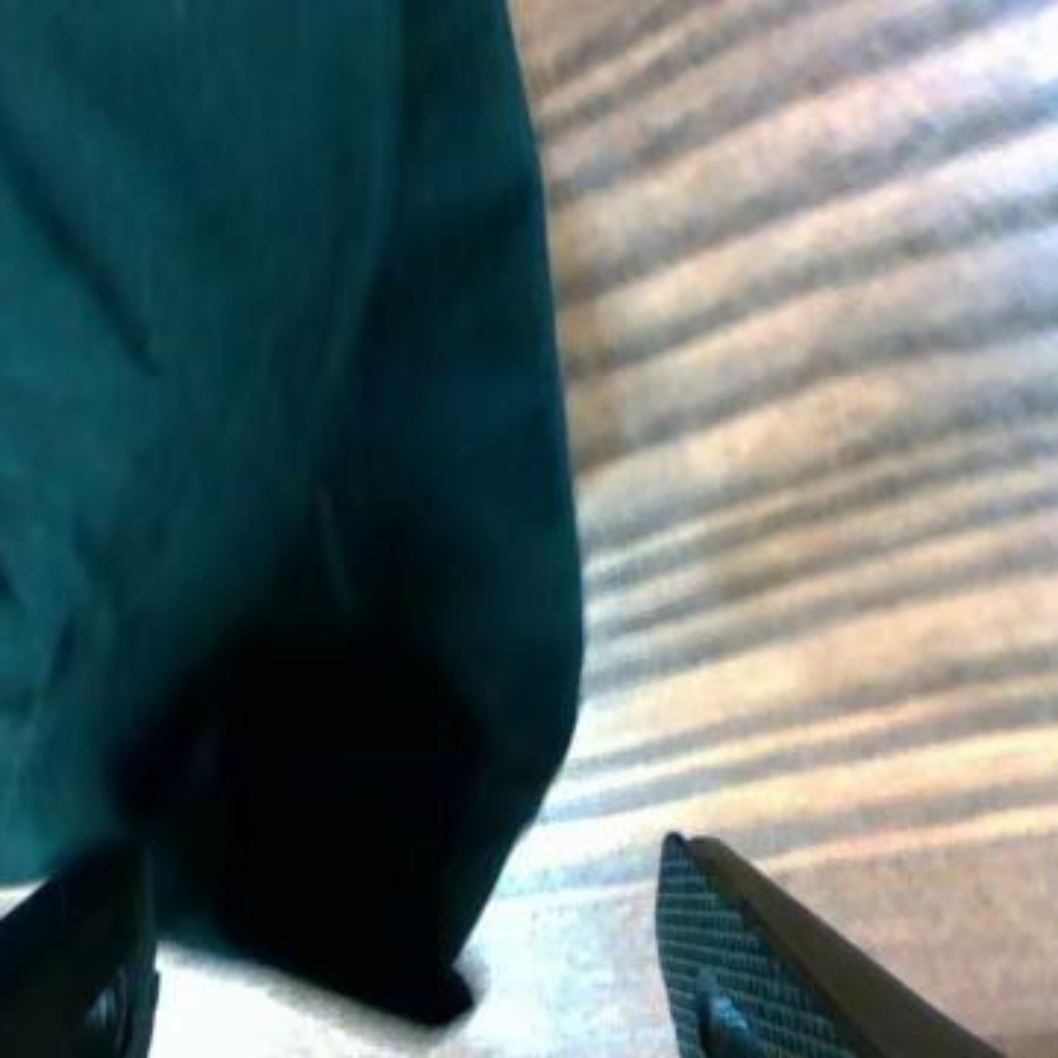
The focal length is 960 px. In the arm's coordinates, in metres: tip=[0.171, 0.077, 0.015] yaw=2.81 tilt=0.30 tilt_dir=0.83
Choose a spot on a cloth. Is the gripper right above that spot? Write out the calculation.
Cloth: pixel (30, 392)
Going straight down, the gripper lands at: (453, 689)
Error right in the picture ≈ -0.044 m
Error up in the picture ≈ 0.036 m
Picture right, in the arm's axes = (cos(yaw), sin(yaw)) = (cos(2.81), sin(2.81)) = (-0.946, 0.326)
Picture up, in the arm's axes = (-sin(yaw), cos(yaw)) = (-0.326, -0.946)
Move = error right × picture right + error up × picture up = -0.044 × (-0.946, 0.326) + 0.036 × (-0.326, -0.946) = (0.030, -0.048) m
New position = tip + move = (0.171, 0.077) + (0.030, -0.048) = (0.201, 0.029) m
Distance to move = √(0.030² + (-0.048)²) = 0.057 m
Lined up (within 0.02 m)? 0.057 ≥ 0.02, so no
